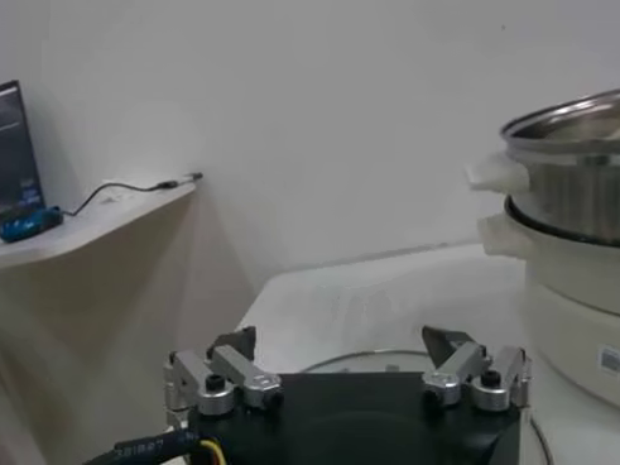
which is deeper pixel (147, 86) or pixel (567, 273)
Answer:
pixel (147, 86)
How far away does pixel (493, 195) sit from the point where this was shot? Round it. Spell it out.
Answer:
twenty-seven inches
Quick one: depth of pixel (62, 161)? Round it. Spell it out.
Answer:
thirty-two inches
